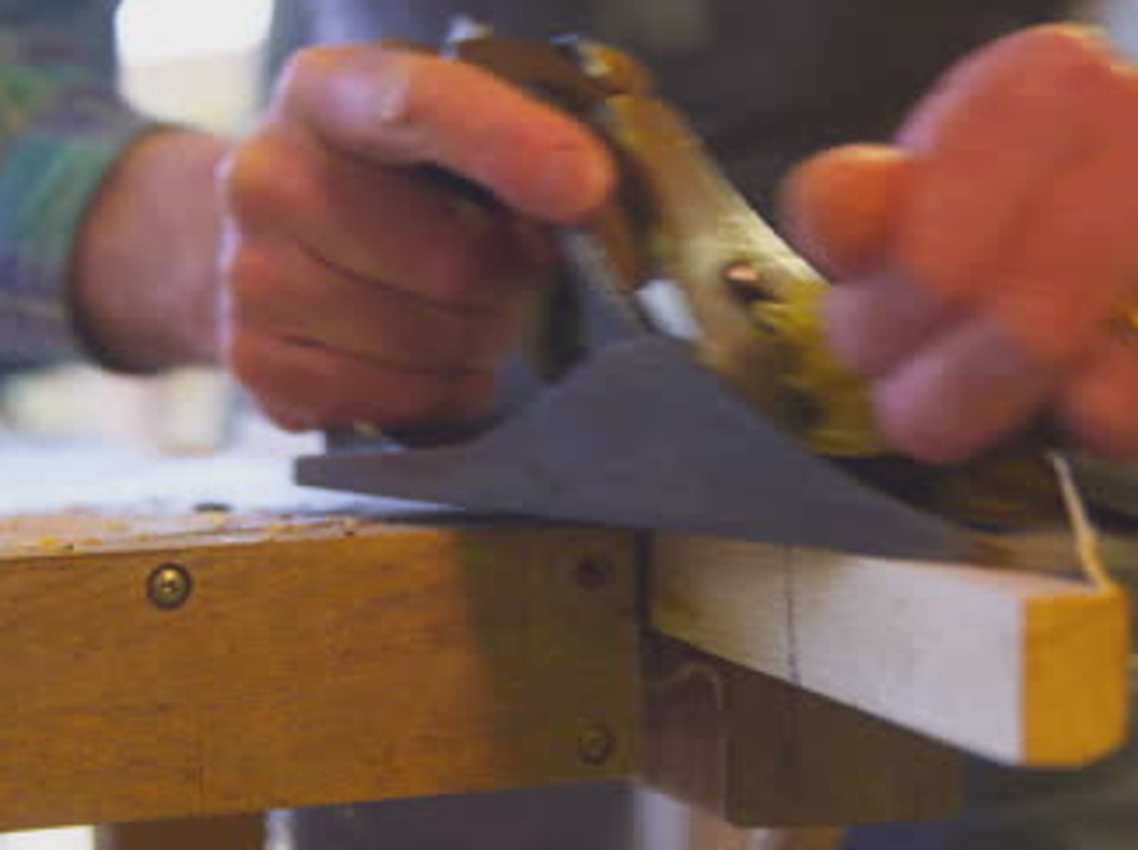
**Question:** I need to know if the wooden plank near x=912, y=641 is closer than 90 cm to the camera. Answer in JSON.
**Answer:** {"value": true}

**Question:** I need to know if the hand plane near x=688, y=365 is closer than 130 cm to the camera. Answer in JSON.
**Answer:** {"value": true}

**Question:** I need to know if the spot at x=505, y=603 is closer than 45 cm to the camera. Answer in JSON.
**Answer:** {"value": false}

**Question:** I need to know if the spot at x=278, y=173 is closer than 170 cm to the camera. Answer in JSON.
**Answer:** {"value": true}

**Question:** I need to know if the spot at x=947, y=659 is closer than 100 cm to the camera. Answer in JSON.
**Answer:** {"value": true}

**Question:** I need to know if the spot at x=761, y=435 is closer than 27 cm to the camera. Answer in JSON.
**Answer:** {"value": false}

